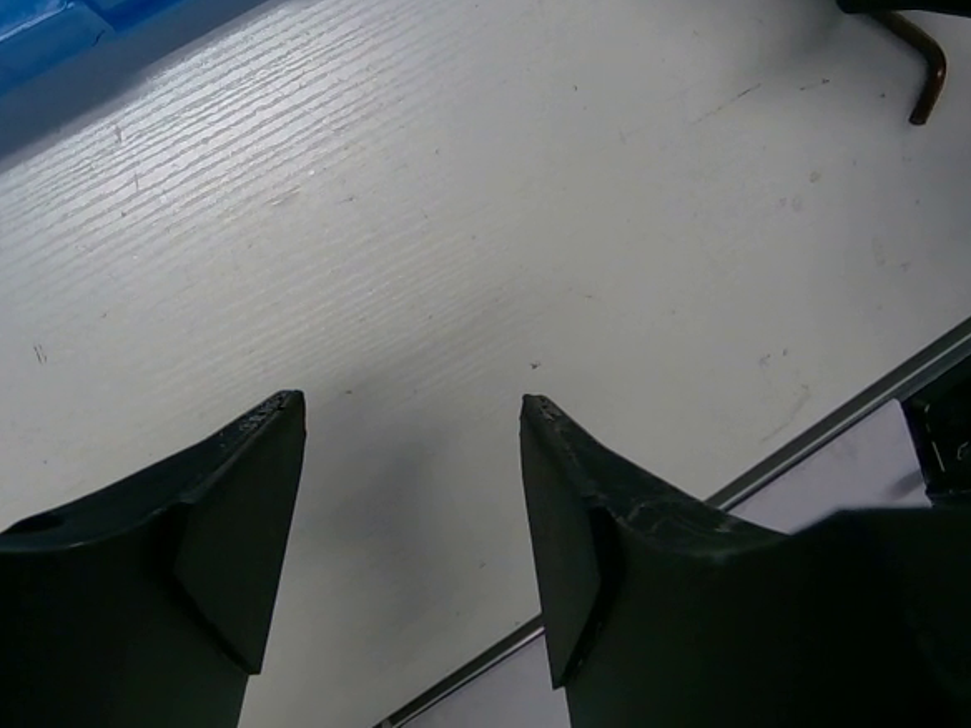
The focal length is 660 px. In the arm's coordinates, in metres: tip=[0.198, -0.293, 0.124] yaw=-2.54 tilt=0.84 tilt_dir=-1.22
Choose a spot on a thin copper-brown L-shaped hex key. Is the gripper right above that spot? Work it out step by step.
Thin copper-brown L-shaped hex key: at (920, 47)
Going straight down, the gripper lands at: (345, 357)
Offset right in the image ≈ 0.262 m
Offset up in the image ≈ 0.138 m
Image right, in the arm's axes = (cos(yaw), sin(yaw)) = (cos(-2.54), sin(-2.54)) = (-0.824, -0.566)
Image up, in the arm's axes = (-sin(yaw), cos(yaw)) = (0.566, -0.824)
Move = offset right × image right + offset up × image up = 0.262 × (-0.824, -0.566) + 0.138 × (0.566, -0.824) = (-0.138, -0.262) m
Target = tip + move = (0.198, -0.293) + (-0.138, -0.262) = (0.060, -0.555) m
Length of the move = √((-0.138)² + (-0.262)²) = 0.296 m
Lined up (within 0.02 m)? 0.296 ≥ 0.02, so no
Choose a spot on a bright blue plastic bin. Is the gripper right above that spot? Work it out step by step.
Bright blue plastic bin: at (7, 0)
Going straight down, the gripper lands at: (345, 357)
Offset right in the image ≈ -0.095 m
Offset up in the image ≈ 0.102 m
Image right, in the arm's axes = (cos(yaw), sin(yaw)) = (cos(-2.54), sin(-2.54)) = (-0.824, -0.566)
Image up, in the arm's axes = (-sin(yaw), cos(yaw)) = (0.566, -0.824)
Move = offset right × image right + offset up × image up = -0.095 × (-0.824, -0.566) + 0.102 × (0.566, -0.824) = (0.136, -0.030) m
Target = tip + move = (0.198, -0.293) + (0.136, -0.030) = (0.334, -0.323) m
Length of the move = √(0.136² + (-0.030)²) = 0.139 m
Lined up (within 0.02 m)? 0.139 ≥ 0.02, so no
